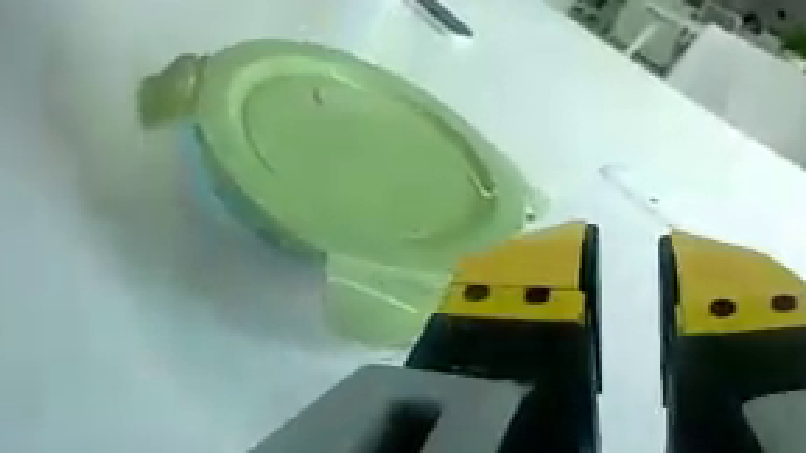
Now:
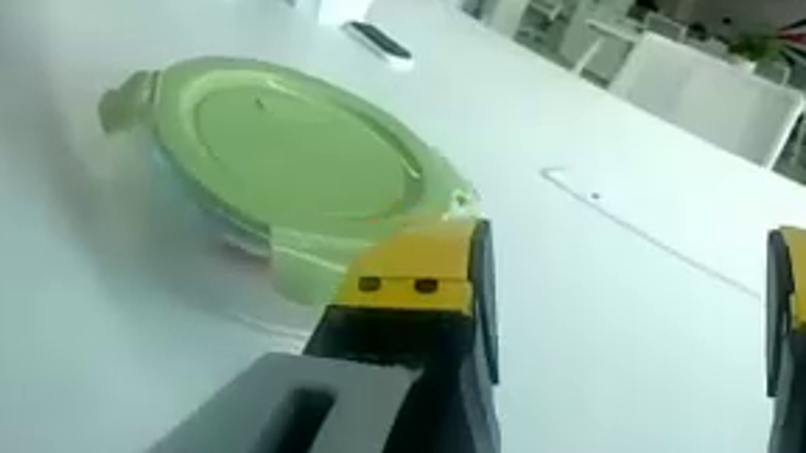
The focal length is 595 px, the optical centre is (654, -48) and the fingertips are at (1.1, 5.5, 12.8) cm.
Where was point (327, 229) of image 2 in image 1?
[382, 253]
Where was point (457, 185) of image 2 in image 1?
[527, 201]
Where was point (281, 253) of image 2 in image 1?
[332, 280]
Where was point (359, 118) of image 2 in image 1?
[425, 118]
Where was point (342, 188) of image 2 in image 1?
[403, 202]
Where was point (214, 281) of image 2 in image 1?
[260, 298]
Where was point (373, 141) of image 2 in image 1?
[440, 146]
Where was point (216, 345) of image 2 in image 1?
[264, 368]
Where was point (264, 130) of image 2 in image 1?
[321, 128]
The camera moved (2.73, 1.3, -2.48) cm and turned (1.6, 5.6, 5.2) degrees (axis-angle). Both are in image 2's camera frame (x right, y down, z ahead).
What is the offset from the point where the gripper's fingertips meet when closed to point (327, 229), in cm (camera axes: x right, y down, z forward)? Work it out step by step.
In image 1: (382, 253)
Lens distortion: large, but it mostly cancels out here
With the camera's turn undone = (382, 253) rotated by (-1.6, -5.6, -5.2) degrees = (335, 318)
Parallax in y = 318 − 229 = 89 px
Pixels from centre = 318 − (-48) = 366 px
Depth = (focal length × move down − pixels from centre × move ahead) / parallax = (595 × 1.3 − 366 × (-2.48)) / 89 = (773.5 − (-907.68)) / 89 = 1681.18 / 89 = 18.9 cm
Right of the camera ≈ -12.8 cm
Down from the camera ≈ 10.9 cm
Offset = (right, down, depth) − fingertips = (-12.8, 10.9, 18.9) − (1.1, 5.5, 12.8) = (-13.9, 5.4, 6.1) cm
Between the fingers? no
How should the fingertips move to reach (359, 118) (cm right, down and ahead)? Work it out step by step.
In image 1: (425, 118)
Lens distortion: too large to triangulate
Depth by eye ≈ 31.1 cm
Right of the camera ≈ -17.4 cm
Down from the camera ≈ 9.8 cm
Offset = (right, down, depth) − fingertips = (-17.4, 9.8, 31.1) − (1.1, 5.5, 12.8) = (-18.5, 4.3, 18.3) cm
Between the fingers? no
